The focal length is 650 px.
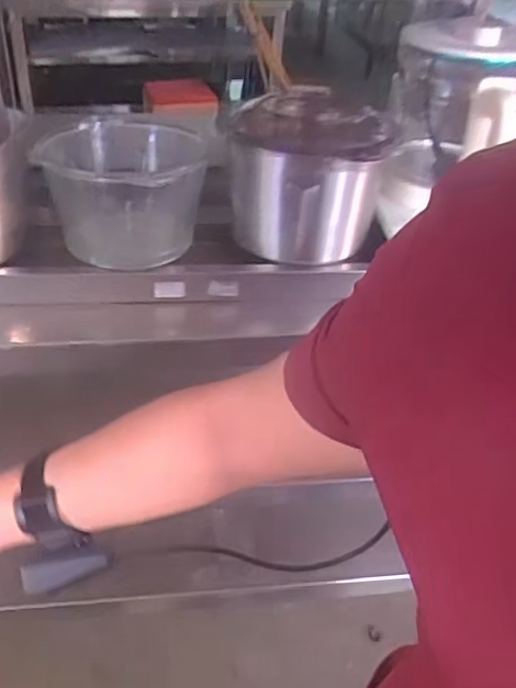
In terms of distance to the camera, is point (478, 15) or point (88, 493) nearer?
point (88, 493)

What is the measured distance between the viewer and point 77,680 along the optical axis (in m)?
1.430

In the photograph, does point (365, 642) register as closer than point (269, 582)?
No

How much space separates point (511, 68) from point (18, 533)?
0.657 meters

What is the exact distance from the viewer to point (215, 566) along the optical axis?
98.7cm

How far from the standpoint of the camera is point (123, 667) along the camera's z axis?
147.2 centimetres

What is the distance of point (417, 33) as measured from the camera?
0.752 meters

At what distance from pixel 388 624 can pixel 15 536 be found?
129.8 cm

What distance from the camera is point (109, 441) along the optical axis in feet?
1.616

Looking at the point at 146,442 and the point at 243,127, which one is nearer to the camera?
the point at 146,442

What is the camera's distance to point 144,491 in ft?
1.610

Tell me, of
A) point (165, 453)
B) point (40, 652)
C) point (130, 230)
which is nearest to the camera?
point (165, 453)

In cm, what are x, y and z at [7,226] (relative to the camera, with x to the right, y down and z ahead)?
(-25.9, -12.1, 65.5)

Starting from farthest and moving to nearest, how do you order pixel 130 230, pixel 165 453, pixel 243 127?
pixel 130 230, pixel 243 127, pixel 165 453

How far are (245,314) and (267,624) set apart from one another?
3.712ft

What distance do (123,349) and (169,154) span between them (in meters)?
0.271

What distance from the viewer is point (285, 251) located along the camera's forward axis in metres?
0.702

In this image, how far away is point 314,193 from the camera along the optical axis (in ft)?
2.133

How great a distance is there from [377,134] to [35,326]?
0.414 meters

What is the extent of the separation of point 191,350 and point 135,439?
0.640 feet

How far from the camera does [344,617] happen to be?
160.0 cm

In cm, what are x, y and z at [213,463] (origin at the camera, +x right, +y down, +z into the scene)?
(-3.2, 8.6, 46.5)

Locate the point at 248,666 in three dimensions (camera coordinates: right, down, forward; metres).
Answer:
(-0.023, 0.766, 1.533)
